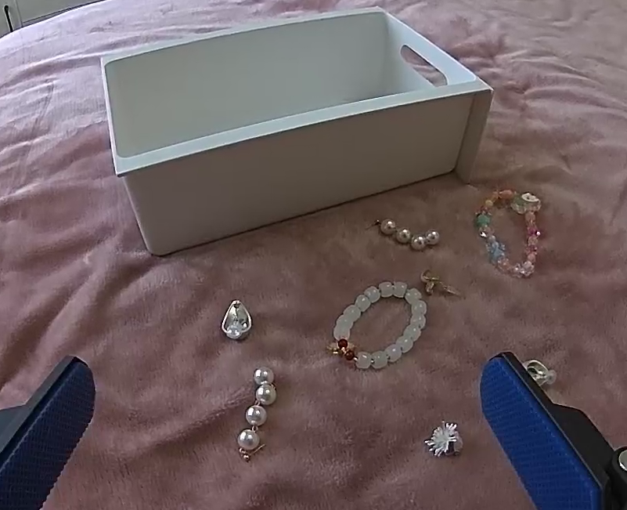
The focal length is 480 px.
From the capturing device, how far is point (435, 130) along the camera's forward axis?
0.379 m

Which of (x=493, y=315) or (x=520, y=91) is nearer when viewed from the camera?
(x=493, y=315)

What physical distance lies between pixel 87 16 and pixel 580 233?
0.828 metres

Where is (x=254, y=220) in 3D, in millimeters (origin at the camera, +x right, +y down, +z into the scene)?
(-46, -27, 371)

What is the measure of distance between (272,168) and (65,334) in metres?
0.186

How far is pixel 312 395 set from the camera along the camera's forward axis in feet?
0.899

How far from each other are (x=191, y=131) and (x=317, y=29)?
16.2cm

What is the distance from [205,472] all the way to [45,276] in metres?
0.199

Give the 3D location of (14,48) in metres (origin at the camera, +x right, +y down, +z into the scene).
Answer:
(-0.507, -0.346, 0.649)

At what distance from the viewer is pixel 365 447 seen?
0.253m

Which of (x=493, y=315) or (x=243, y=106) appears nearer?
(x=493, y=315)

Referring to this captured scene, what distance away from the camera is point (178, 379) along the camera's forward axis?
0.921ft

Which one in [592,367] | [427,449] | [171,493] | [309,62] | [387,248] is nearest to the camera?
[171,493]

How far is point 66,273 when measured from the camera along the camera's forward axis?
13.11 inches

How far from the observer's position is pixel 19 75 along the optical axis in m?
0.586

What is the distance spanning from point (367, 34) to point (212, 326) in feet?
1.109

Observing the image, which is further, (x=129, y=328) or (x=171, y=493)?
(x=129, y=328)

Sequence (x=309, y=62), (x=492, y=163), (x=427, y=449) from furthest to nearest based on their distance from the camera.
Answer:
(x=309, y=62) > (x=492, y=163) > (x=427, y=449)

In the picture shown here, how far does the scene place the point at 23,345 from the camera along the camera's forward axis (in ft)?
0.938

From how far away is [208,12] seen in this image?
704 millimetres

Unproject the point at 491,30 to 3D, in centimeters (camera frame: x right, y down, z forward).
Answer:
(24.0, -29.1, 55.5)

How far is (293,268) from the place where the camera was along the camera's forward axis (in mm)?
345

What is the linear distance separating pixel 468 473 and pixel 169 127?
39.0cm
